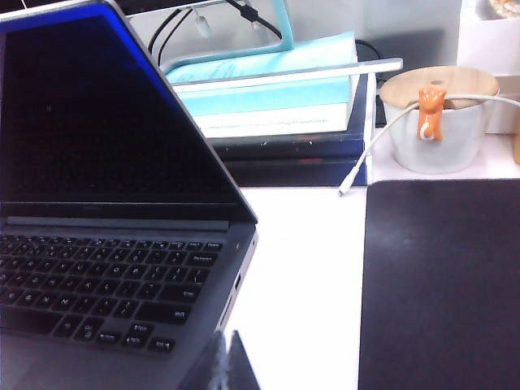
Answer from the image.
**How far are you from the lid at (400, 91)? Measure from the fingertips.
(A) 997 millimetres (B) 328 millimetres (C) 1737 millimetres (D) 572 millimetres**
(B)

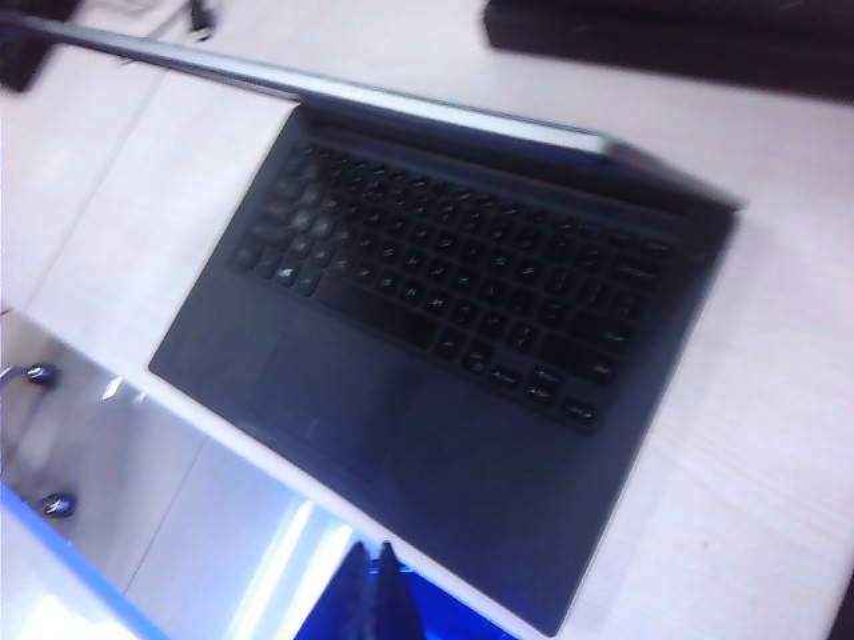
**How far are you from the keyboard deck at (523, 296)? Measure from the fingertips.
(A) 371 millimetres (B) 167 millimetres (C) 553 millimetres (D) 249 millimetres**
(D)

